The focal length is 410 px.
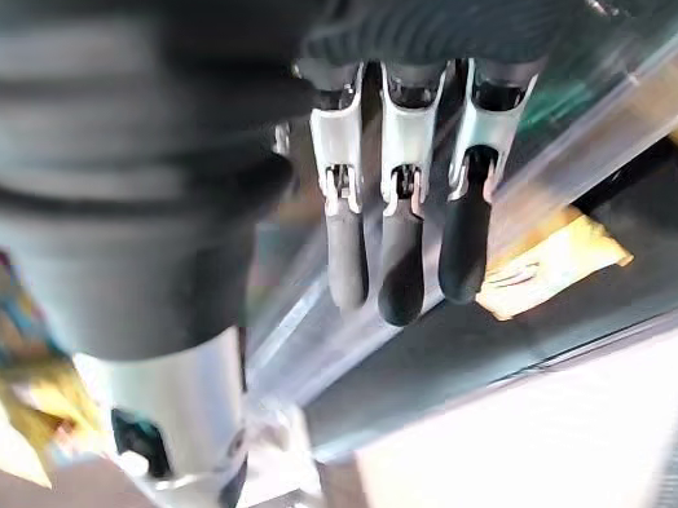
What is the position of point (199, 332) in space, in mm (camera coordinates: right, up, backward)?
(-23, -13, -67)

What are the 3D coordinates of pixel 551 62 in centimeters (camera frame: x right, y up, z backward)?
(7.3, 6.5, -14.5)

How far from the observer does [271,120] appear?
58 mm

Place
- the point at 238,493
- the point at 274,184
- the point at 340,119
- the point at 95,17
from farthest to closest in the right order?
the point at 340,119
the point at 238,493
the point at 274,184
the point at 95,17

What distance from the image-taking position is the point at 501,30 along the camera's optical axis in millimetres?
75

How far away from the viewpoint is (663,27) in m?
0.130

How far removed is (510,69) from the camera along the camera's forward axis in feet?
0.332

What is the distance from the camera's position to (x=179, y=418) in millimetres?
73

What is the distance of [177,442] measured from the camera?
0.075m

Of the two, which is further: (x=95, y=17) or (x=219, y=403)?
(x=219, y=403)

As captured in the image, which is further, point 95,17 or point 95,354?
point 95,354

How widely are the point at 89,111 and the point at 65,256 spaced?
0.065 ft

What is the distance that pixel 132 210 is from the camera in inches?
2.05

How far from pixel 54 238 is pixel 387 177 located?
111 millimetres

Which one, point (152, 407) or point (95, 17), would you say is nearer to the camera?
point (95, 17)

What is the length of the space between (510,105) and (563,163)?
61mm

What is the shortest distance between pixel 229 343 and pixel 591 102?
0.485 feet

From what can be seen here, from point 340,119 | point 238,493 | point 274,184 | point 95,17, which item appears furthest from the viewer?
point 340,119

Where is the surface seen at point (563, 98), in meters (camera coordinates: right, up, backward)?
(0.079, 0.055, -0.149)

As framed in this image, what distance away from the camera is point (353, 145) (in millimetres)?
141

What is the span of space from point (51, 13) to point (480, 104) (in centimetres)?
10.6

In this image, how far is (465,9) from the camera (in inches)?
2.67
